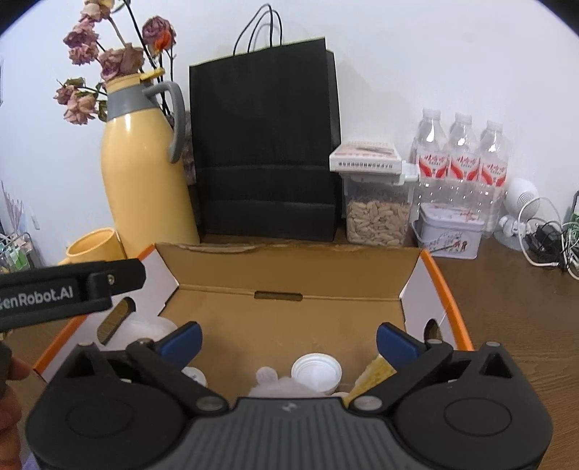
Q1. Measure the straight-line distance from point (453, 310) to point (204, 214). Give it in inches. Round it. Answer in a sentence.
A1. distance from point (453, 310) to point (204, 214) is roughly 18 inches

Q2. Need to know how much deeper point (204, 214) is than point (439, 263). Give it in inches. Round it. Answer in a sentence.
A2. Point (204, 214) sits deeper in the scene than point (439, 263), by 5 inches.

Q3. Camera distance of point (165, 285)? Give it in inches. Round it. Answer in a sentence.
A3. The distance between the lens and point (165, 285) is 13 inches.

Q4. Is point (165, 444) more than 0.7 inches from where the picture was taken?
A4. Yes.

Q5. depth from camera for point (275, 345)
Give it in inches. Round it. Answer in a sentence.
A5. The range from the camera to point (275, 345) is 10 inches.

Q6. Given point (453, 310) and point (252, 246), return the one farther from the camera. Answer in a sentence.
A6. Of point (453, 310) and point (252, 246), the more distant from the viewpoint is point (252, 246).

